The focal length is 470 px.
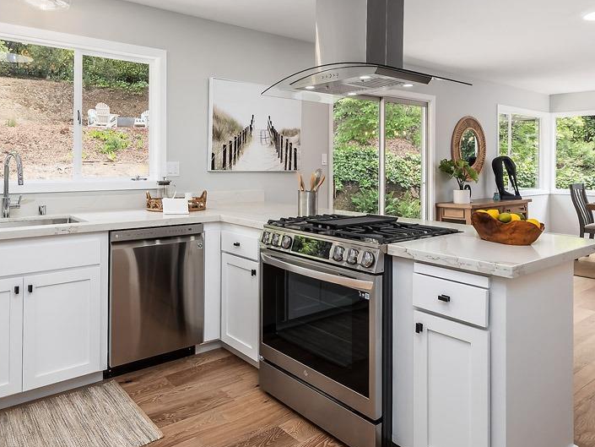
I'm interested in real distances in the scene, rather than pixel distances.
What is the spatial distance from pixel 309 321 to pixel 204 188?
175cm

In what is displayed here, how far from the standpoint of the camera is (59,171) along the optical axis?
2.98 m

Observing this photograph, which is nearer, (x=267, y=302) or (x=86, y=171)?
(x=267, y=302)

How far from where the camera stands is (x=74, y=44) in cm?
292

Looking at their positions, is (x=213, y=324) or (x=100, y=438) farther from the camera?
(x=213, y=324)

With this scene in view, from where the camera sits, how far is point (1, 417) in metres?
2.20

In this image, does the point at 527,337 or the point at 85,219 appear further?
the point at 85,219

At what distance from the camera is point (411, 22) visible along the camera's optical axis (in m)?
3.92

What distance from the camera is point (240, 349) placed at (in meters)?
2.91

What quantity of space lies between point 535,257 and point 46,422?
2.23 meters

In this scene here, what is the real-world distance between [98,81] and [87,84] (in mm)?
81

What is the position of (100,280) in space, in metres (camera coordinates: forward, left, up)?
(2.48, 1.10, -0.31)

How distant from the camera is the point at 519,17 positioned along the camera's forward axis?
387 centimetres

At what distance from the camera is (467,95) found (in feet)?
20.8

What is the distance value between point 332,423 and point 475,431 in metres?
0.67

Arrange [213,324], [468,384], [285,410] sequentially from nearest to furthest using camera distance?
[468,384] → [285,410] → [213,324]

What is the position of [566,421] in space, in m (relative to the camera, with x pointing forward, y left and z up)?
(2.06, -1.04, -0.77)

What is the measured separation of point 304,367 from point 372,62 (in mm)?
1496

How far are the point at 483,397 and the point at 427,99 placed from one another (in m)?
4.72

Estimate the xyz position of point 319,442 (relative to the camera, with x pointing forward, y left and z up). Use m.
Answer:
(2.20, -0.08, -0.98)

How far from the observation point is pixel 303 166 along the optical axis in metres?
4.35

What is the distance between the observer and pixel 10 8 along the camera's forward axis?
263 centimetres

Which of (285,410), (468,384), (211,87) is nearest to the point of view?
(468,384)
